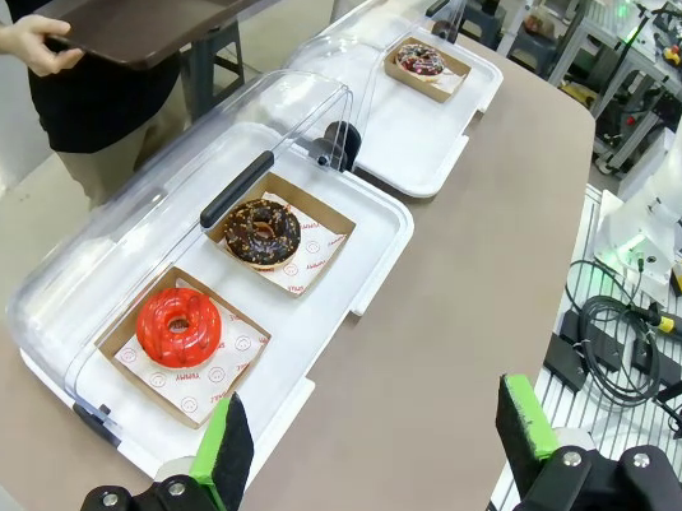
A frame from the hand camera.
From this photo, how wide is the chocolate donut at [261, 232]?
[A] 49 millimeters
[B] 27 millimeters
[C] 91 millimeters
C
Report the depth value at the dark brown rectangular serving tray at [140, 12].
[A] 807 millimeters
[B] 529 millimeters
B
